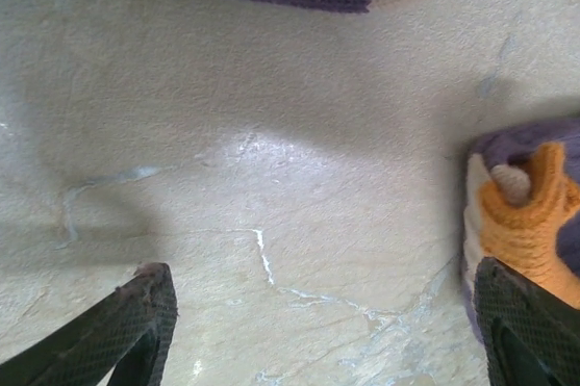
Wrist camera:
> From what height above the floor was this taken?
It's 8.6 centimetres up.
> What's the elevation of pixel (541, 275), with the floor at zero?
Its height is 3.1 centimetres.
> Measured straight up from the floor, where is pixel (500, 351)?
Its height is 5.2 centimetres.
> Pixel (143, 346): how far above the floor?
It's 2.6 centimetres up.
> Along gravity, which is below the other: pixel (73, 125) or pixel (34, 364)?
Pixel (73, 125) is lower.
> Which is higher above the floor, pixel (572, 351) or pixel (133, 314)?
It's pixel (572, 351).
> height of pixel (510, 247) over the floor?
It's 2.5 centimetres up.
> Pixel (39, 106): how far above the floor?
It's 0.0 centimetres up.
